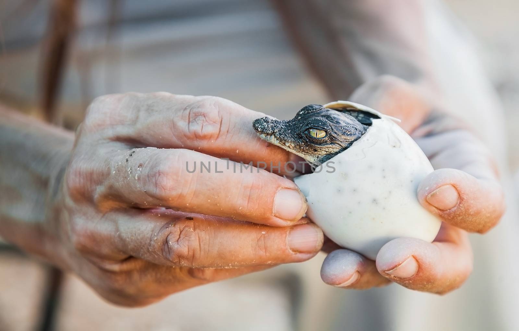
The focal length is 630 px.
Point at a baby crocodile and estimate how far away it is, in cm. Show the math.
Pixel: (315, 131)
Edge pixels: (258, 135), (370, 124)
Span in pixels = sqrt((370 - 258)**2 + (135 - 124)**2) = 113 px
Physical span ~ 4.0 cm
Distance = focal length * physical span / span in pixels = 630 * 4.0 / 113 = 22.3 cm
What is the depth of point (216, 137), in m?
0.215
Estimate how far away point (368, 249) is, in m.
0.230
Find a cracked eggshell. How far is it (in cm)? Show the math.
Pixel: (371, 190)
Edge pixels: (355, 250), (391, 118)
Span in pixels = sqrt((391 - 355)**2 + (250 - 118)**2) = 137 px
Physical span ~ 4.8 cm
Distance = focal length * physical span / span in pixels = 630 * 4.8 / 137 = 22.1 cm
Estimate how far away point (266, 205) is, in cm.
21.2
